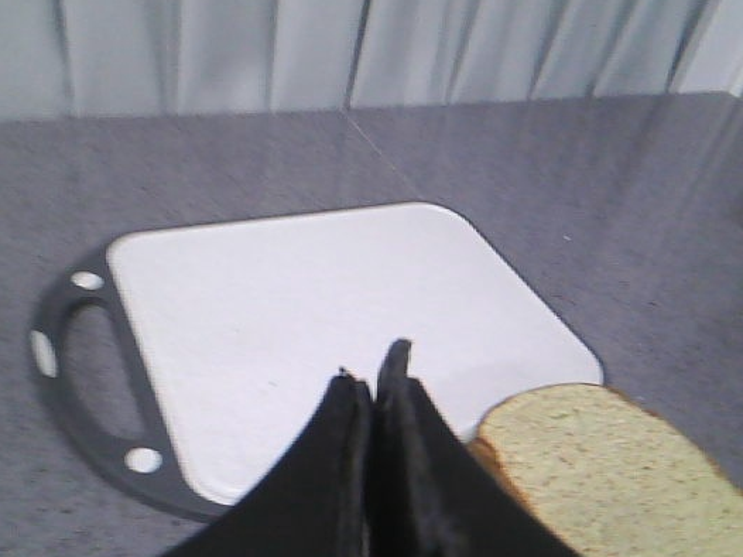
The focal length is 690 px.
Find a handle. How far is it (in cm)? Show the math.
Location: (141, 465)
Edge pixels: (60, 426), (150, 385)
Span in pixels = √((150 - 60)² + (426 - 385)²) = 99 px
Real span ≈ 5.4 cm
Depth = focal length × real span / span in pixels = 690 × 5.4 / 99 = 37.6 cm
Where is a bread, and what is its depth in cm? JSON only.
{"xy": [596, 465], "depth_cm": 35.5}
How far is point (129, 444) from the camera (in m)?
0.369
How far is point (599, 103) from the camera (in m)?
0.941
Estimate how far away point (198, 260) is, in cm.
50.1
